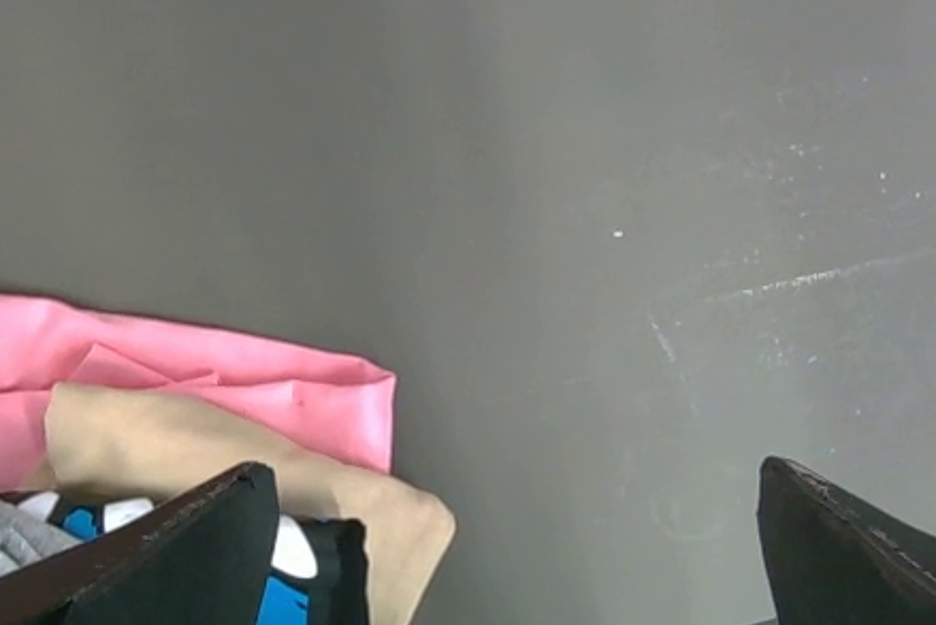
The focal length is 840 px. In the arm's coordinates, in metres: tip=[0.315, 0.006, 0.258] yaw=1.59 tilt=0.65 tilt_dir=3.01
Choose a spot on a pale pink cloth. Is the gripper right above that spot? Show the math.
Pale pink cloth: pixel (1, 346)
Where the gripper would land: (457, 294)
Offset right in the picture ≈ -0.195 m
Offset up in the picture ≈ -0.015 m
Picture right, in the arm's axes = (cos(yaw), sin(yaw)) = (cos(1.59), sin(1.59)) = (-0.019, 1.000)
Picture up, in the arm's axes = (-sin(yaw), cos(yaw)) = (-1.000, -0.019)
Move = offset right * picture right + offset up * picture up = -0.195 * (-0.019, 1.000) + (-0.015) * (-1.000, -0.019) = (0.019, -0.195) m
New position = tip + move = (0.315, 0.006) + (0.019, -0.195) = (0.334, -0.189) m
Distance to move = sqrt(0.019^2 + (-0.195)^2) = 0.196 m
Lined up (within 0.02 m)? 0.196 >= 0.02, so no
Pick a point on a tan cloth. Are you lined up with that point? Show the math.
Tan cloth: pixel (116, 442)
Where the gripper would land: (457, 294)
Offset right in the picture ≈ -0.139 m
Offset up in the picture ≈ -0.048 m
Picture right, in the arm's axes = (cos(yaw), sin(yaw)) = (cos(1.59), sin(1.59)) = (-0.019, 1.000)
Picture up, in the arm's axes = (-sin(yaw), cos(yaw)) = (-1.000, -0.019)
Move = offset right * picture right + offset up * picture up = -0.139 * (-0.019, 1.000) + (-0.048) * (-1.000, -0.019) = (0.051, -0.138) m
New position = tip + move = (0.315, 0.006) + (0.051, -0.138) = (0.366, -0.132) m
Distance to move = sqrt(0.051^2 + (-0.138)^2) = 0.147 m
Lined up (within 0.02 m)? 0.147 >= 0.02, so no
